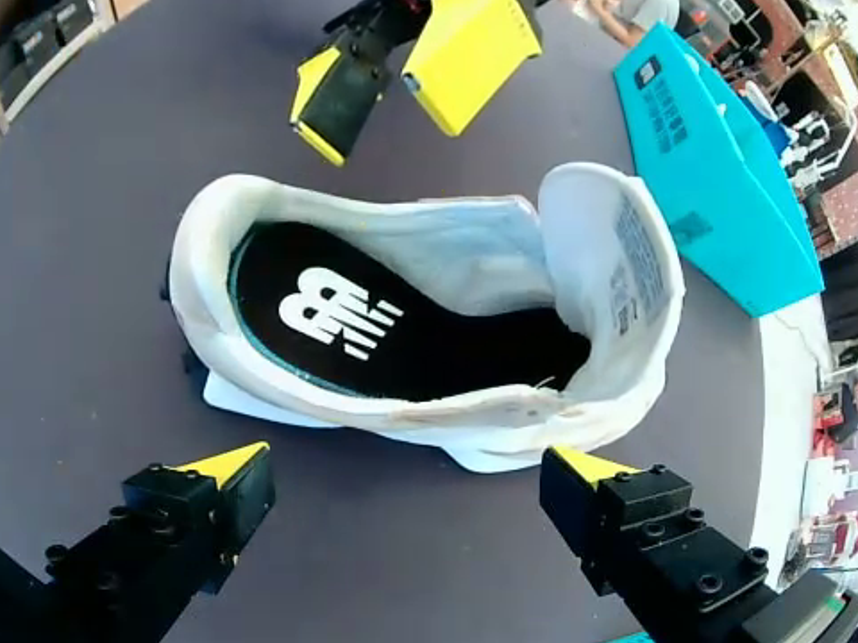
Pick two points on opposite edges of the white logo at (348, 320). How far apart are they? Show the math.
Physical size ≈ 3.7 cm
Edge pixels: (299, 292), (379, 337)
Size in the image = sqrt((379 - 299)^2 + (337 - 292)^2) = 92 px
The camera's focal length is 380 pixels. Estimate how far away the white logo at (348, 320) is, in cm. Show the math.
Depth = focal length * physical size / size in the image = 380 * 3.7 / 92 = 15.3 cm
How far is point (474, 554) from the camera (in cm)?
19.4
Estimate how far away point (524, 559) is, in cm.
20.1
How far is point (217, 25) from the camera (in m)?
0.260
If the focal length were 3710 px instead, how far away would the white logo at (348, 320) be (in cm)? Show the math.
Depth = focal length * physical size / size in the image = 3710 * 3.7 / 92 = 149.2 cm
